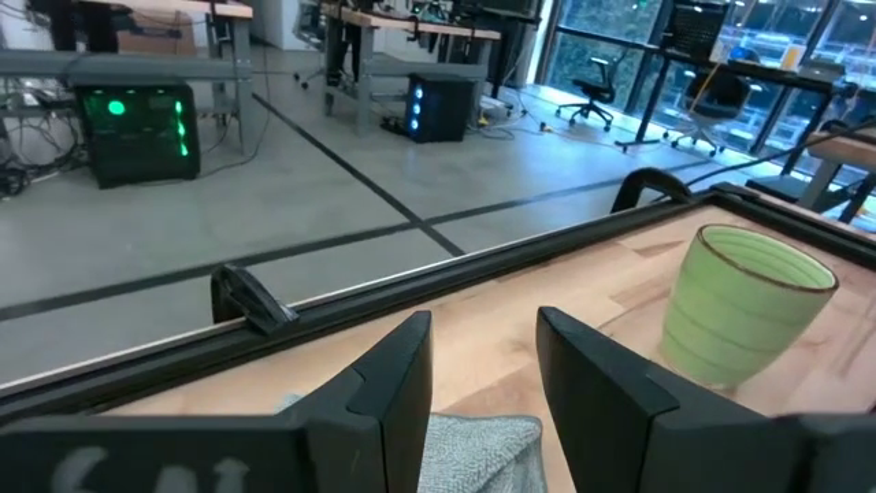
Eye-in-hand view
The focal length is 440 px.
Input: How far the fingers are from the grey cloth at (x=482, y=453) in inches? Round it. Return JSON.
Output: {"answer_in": 6}
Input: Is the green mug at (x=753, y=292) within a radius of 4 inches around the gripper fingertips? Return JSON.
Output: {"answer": false}
